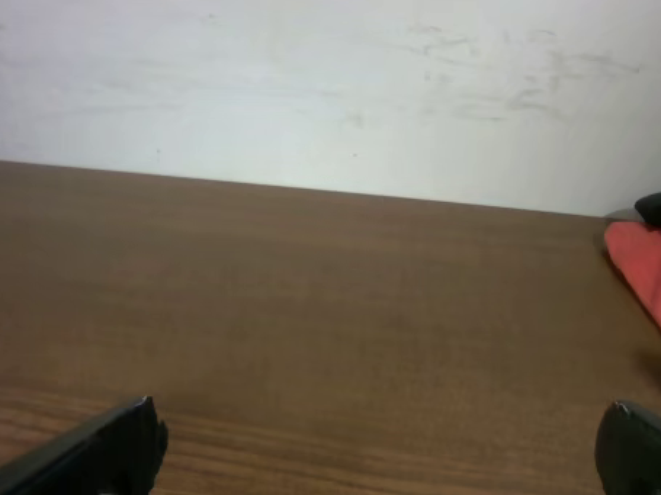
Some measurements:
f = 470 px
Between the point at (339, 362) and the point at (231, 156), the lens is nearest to the point at (339, 362).
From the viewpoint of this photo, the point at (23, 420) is 31.1 cm away.
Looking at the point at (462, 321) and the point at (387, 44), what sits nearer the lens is the point at (462, 321).
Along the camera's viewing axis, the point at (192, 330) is 38.8 cm out.
